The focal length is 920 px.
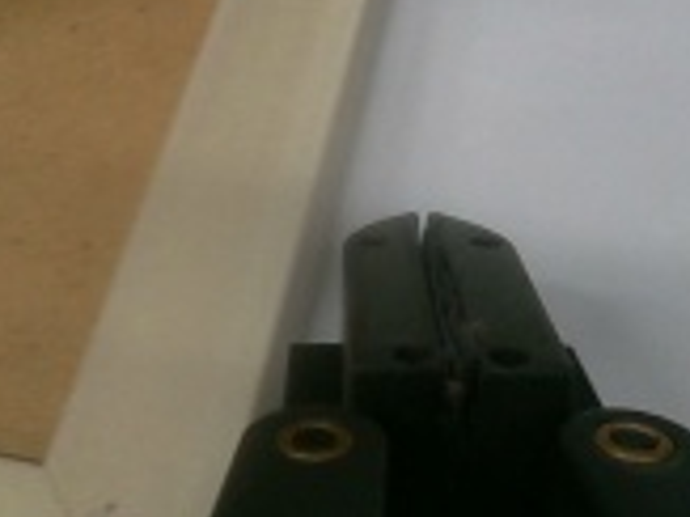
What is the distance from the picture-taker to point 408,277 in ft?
0.31

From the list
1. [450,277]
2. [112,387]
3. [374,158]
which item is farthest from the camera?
[374,158]

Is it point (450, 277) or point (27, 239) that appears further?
point (27, 239)

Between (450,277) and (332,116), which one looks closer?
(450,277)

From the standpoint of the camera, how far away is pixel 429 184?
0.14 metres

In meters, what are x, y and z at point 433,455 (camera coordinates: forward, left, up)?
(0.080, -0.008, -0.017)

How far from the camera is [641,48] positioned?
16.1cm

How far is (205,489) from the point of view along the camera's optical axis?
106 millimetres

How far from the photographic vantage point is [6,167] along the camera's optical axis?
158 mm

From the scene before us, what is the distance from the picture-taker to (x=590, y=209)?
0.15 metres

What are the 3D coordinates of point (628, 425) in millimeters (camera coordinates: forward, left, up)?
(74, -23, -13)

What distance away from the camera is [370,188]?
0.14 metres

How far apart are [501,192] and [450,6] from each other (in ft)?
0.14

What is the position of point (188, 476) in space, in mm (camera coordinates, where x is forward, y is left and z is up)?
(108, 18, -26)

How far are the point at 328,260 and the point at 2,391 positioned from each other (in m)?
0.05

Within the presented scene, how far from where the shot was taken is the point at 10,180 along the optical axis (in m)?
0.15

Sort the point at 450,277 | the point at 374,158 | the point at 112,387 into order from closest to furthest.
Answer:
1. the point at 450,277
2. the point at 112,387
3. the point at 374,158

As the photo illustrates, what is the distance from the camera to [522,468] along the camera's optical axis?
7.8cm

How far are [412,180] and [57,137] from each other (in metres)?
0.06

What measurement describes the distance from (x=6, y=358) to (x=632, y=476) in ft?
0.30

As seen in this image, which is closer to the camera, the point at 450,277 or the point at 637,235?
the point at 450,277

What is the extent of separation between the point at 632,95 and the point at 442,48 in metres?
0.03

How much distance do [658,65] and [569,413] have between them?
10.0 centimetres
